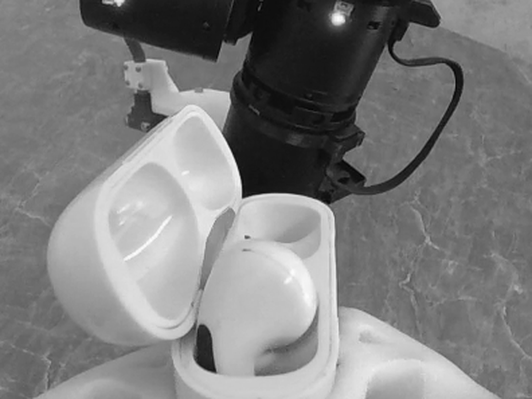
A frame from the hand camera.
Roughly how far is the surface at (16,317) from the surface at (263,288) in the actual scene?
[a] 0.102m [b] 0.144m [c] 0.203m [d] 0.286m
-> [d] 0.286m
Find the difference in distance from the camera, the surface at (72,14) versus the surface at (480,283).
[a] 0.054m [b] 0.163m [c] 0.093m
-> [b] 0.163m
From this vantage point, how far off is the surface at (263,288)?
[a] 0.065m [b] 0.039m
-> [a] 0.065m
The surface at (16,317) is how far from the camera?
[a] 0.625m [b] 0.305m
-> [b] 0.305m
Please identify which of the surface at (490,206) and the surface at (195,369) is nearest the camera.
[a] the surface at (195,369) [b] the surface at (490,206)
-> [a] the surface at (195,369)
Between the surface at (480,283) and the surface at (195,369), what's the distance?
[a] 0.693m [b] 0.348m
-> [b] 0.348m
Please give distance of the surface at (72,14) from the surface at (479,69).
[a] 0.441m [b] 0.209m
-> [a] 0.441m
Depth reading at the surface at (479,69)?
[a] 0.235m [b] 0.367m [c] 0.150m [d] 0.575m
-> [d] 0.575m
